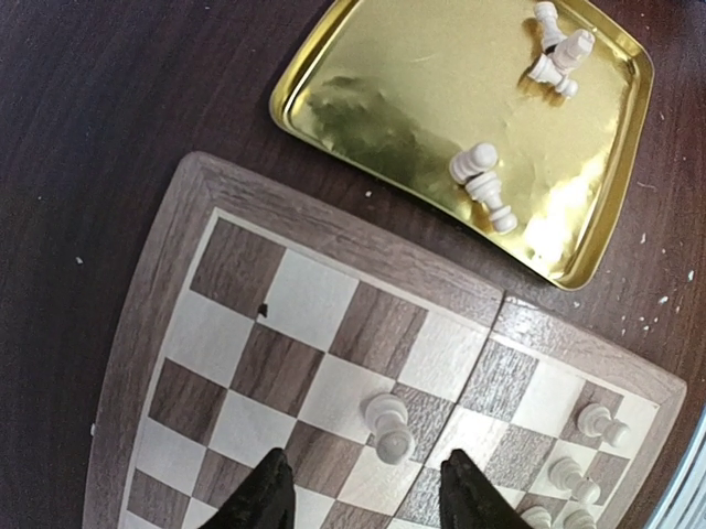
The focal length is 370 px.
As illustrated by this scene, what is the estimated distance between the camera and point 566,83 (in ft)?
0.52

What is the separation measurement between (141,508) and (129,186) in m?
0.16

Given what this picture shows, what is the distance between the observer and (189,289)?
0.444 ft

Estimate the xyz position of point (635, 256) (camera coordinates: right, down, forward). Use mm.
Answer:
(156, -11, 174)

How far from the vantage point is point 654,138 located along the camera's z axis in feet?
0.57

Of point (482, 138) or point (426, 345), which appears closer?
point (426, 345)

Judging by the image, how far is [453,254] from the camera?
0.556 feet

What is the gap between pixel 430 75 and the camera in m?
0.17

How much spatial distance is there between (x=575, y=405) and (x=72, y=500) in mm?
305

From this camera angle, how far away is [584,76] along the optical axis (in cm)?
17.0

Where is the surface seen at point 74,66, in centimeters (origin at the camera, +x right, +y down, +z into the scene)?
(-18.3, -13.2, 16.0)

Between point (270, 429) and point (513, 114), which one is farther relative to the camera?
point (513, 114)

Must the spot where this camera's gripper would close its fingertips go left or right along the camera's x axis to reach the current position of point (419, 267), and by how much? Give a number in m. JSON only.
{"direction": "right", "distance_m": 0.021}

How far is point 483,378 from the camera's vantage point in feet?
0.47

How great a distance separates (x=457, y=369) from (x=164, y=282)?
0.12m

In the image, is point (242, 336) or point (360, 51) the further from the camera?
point (360, 51)

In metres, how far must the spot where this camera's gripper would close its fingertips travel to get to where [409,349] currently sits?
0.06

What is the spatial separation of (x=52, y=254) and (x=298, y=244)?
0.15 m

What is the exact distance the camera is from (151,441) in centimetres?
13.5

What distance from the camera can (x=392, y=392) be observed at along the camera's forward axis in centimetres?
14.2

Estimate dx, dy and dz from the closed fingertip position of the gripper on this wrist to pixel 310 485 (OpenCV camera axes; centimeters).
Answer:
(-2.4, 3.7, 4.8)

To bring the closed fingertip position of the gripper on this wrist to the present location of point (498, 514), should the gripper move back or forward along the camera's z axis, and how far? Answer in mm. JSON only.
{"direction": "back", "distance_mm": 33}

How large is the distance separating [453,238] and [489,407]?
0.255ft

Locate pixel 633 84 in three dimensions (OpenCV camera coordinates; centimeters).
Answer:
(17.1, -12.1, 17.1)

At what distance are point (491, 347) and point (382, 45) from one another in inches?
6.07
